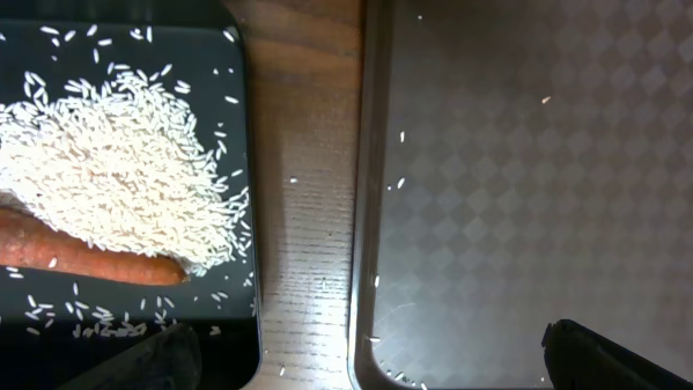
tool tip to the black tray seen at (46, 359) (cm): 21.5
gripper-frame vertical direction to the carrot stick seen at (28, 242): down
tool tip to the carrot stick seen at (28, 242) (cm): 18.2
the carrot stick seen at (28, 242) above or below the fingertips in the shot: above
